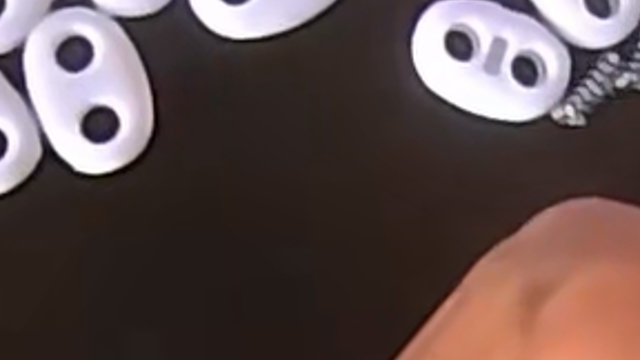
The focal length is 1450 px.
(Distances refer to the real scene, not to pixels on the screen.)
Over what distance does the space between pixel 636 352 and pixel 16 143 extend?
9.6 centimetres

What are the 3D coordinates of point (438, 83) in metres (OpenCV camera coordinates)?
(0.017, -0.014, 0.205)

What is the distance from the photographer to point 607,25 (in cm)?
20.7

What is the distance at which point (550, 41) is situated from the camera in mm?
206

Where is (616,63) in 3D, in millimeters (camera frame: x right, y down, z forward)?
(43, -17, 209)

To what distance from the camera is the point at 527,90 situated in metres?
0.205

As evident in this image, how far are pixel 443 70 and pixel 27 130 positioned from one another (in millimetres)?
58

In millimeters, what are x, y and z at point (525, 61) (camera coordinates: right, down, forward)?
(30, -17, 207)

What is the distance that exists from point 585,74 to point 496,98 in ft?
0.047

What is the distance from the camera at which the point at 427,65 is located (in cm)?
20.5

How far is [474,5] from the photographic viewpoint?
0.672ft

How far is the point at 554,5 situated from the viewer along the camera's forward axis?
206 millimetres

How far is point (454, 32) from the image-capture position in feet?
0.677

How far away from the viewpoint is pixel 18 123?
0.647ft
